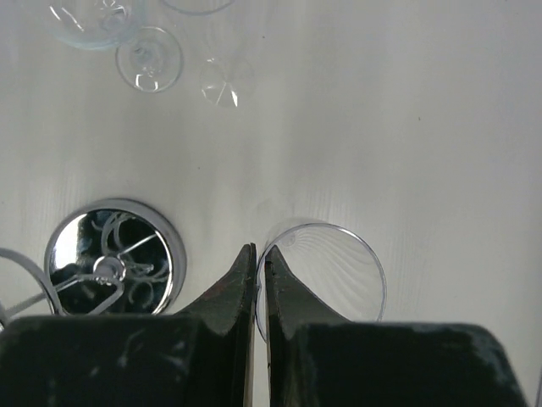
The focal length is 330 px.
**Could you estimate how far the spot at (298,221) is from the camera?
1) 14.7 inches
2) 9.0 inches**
1

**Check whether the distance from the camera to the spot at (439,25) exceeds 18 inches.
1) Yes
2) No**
2

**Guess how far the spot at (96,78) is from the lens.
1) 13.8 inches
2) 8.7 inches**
1

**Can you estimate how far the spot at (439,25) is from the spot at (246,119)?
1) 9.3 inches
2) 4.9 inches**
1

